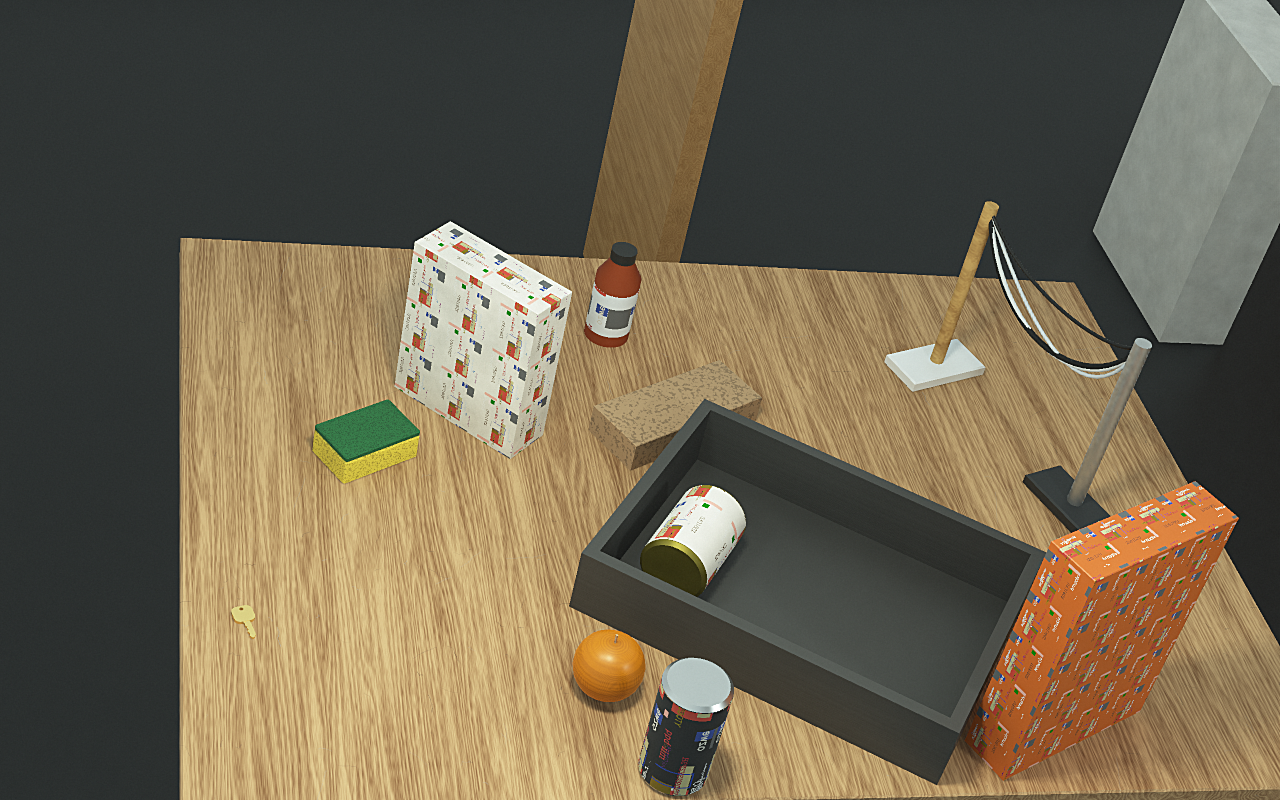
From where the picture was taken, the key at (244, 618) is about six feet away.
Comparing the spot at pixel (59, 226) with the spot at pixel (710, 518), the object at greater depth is the spot at pixel (59, 226).
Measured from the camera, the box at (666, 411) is seven feet away.
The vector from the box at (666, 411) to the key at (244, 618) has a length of two feet.
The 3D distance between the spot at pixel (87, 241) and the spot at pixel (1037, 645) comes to eight feet.
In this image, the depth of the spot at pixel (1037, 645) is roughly six feet.
